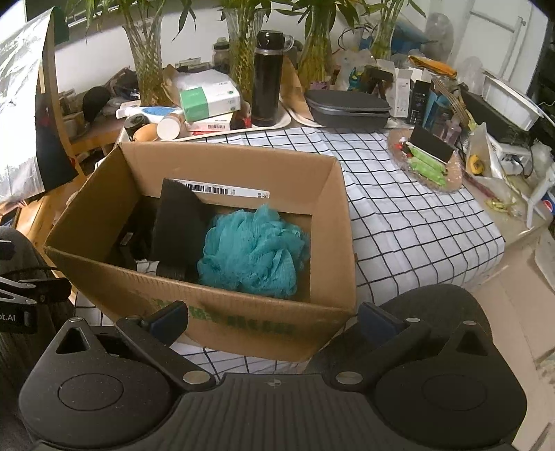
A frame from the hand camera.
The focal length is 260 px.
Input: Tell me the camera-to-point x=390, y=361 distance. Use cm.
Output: 6.2 centimeters
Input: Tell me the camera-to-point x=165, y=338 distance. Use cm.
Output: 9.6 centimeters
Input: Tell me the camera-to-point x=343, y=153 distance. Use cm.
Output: 54.6 centimeters
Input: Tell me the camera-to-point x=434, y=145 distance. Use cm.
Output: 54.7 centimeters
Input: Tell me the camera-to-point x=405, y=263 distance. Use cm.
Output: 37.8 centimeters
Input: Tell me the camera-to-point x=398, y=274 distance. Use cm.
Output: 36.5 centimeters
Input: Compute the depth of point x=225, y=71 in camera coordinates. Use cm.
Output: 78.2 centimeters
